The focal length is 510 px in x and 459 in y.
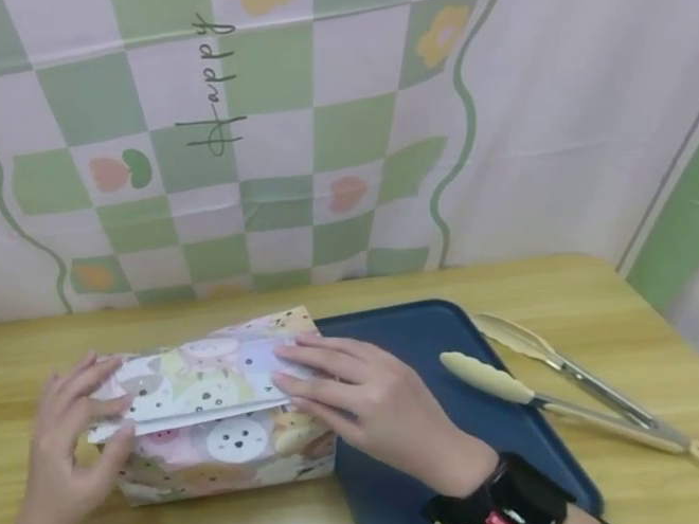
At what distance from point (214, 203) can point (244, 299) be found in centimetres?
20.7

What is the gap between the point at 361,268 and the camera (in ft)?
2.438

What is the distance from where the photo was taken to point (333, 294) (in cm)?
73.3

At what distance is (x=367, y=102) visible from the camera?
20.86 inches

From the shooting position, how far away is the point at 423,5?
475 mm

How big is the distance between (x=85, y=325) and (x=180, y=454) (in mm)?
381

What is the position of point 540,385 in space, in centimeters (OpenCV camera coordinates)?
(19.8, 14.8, 61.1)

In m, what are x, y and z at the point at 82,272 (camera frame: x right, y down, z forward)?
(-0.351, 0.014, 0.615)

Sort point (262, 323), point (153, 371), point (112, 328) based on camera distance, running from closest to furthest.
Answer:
point (153, 371)
point (262, 323)
point (112, 328)

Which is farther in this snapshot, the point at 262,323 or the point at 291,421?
the point at 262,323

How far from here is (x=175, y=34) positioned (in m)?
0.430

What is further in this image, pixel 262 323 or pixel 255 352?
pixel 262 323

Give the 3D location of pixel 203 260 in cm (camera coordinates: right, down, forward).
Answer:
(-19.0, -0.3, 65.1)

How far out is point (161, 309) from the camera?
0.702 meters

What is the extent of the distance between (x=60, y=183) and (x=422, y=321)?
47.4cm

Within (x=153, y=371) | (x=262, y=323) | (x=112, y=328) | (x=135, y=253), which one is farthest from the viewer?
(x=112, y=328)

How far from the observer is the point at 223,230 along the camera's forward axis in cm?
61.6

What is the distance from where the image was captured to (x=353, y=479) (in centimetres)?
49.7

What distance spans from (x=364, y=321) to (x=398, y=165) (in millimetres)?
223

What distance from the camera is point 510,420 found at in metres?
0.597

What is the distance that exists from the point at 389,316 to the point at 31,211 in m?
0.468

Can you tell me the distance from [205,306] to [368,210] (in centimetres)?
27.4

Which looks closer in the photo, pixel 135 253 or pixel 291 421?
pixel 291 421
